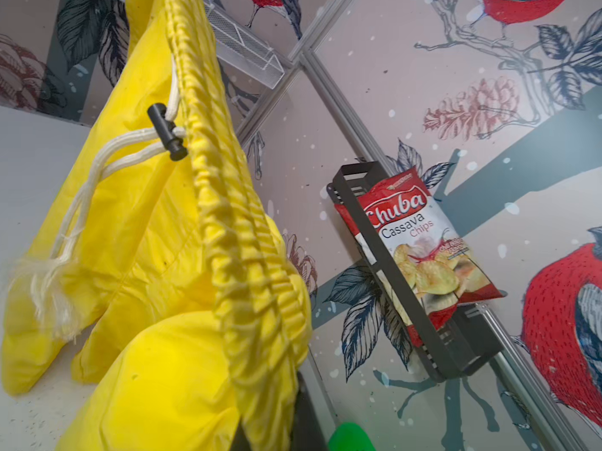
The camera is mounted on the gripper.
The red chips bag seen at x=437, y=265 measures 4.6 inches across.
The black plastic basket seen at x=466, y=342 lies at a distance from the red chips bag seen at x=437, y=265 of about 5.4 inches.
